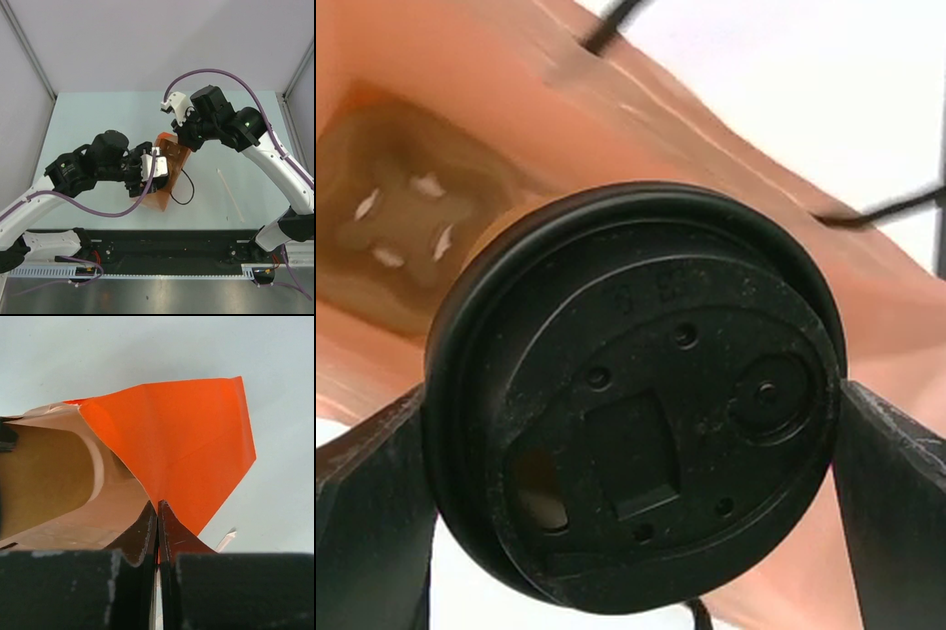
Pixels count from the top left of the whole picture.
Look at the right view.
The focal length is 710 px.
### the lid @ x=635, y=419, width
7.8 cm

